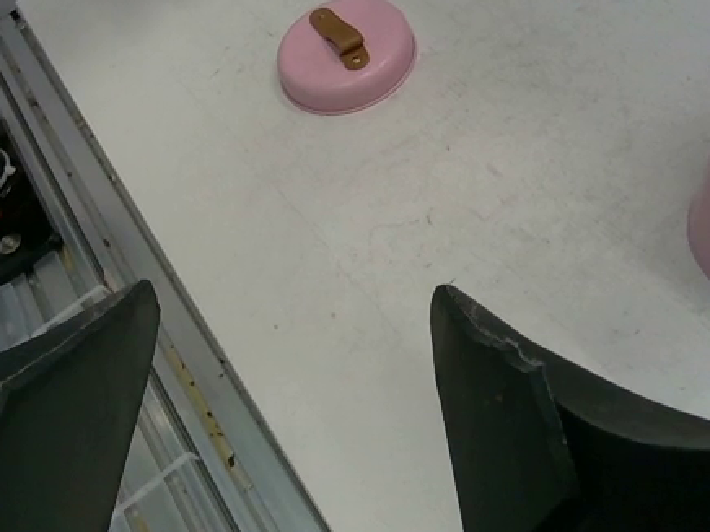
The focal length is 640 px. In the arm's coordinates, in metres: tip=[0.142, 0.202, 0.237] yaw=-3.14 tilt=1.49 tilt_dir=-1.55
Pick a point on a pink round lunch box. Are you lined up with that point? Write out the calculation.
Pink round lunch box: pixel (346, 56)
Spot straight below the gripper: (434, 496)
Error right in the image ≈ -0.031 m
Error up in the image ≈ 0.301 m
Image right, in the arm's axes = (cos(yaw), sin(yaw)) = (cos(-3.14), sin(-3.14)) = (-1.000, -0.002)
Image up, in the arm's axes = (-sin(yaw), cos(yaw)) = (0.002, -1.000)
Move = error right * image right + error up * image up = -0.031 * (-1.000, -0.002) + 0.301 * (0.002, -1.000) = (0.032, -0.301) m
Goal = tip + move = (0.142, 0.202) + (0.032, -0.301) = (0.174, -0.099) m
Distance to move = sqrt(0.032^2 + (-0.301)^2) = 0.303 m
Lined up (within 0.02 m)? 0.303 >= 0.02, so no
